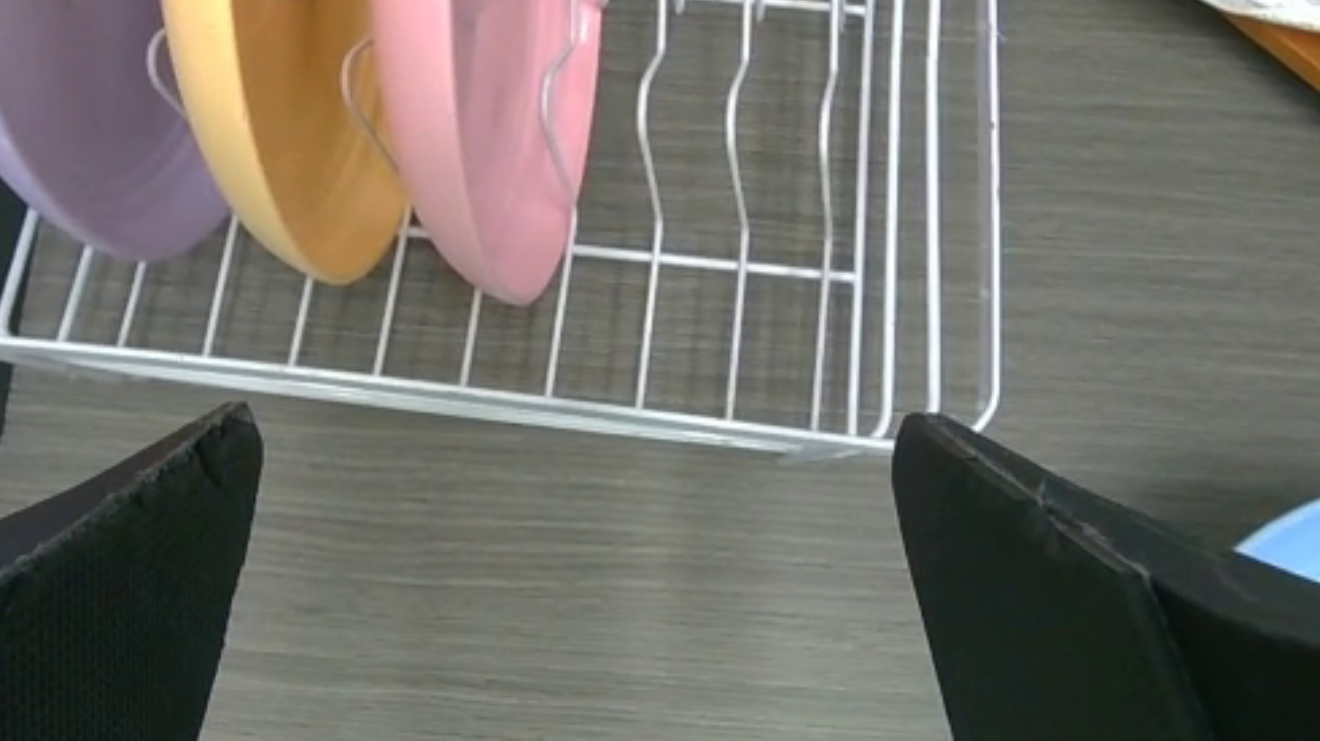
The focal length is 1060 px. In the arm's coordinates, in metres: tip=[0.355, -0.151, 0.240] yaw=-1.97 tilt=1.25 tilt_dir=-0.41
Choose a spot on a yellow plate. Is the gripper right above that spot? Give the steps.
Yellow plate: pixel (319, 195)
Spot straight below the gripper: (582, 602)
Offset right in the image ~ -0.075 m
Offset up in the image ~ 0.101 m
Image right, in the arm's axes = (cos(yaw), sin(yaw)) = (cos(-1.97), sin(-1.97)) = (-0.389, -0.921)
Image up, in the arm's axes = (-sin(yaw), cos(yaw)) = (0.921, -0.389)
Move = offset right * image right + offset up * image up = -0.075 * (-0.389, -0.921) + 0.101 * (0.921, -0.389) = (0.122, 0.030) m
Goal = tip + move = (0.355, -0.151) + (0.122, 0.030) = (0.477, -0.121) m
Distance to move = sqrt(0.122**2 + 0.030**2) = 0.126 m
Lined up (within 0.02 m)? 0.126 >= 0.02, so no
